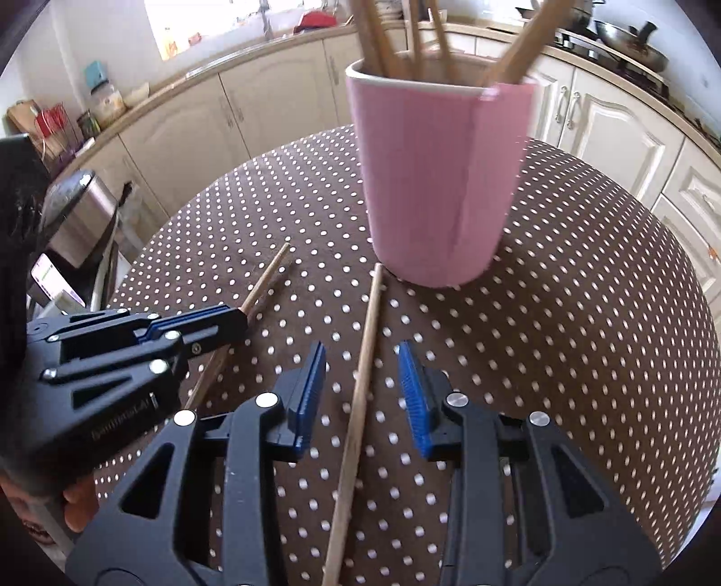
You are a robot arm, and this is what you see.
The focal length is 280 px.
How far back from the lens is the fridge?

I don't see any fridge in this image.

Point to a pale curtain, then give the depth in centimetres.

No pale curtain in view, so I can't say.

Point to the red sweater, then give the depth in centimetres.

I don't see the red sweater anywhere in the frame.

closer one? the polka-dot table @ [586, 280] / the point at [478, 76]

The point at [478, 76].

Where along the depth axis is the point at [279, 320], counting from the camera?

Estimated at 15 cm.

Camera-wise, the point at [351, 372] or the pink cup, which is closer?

It's the pink cup.

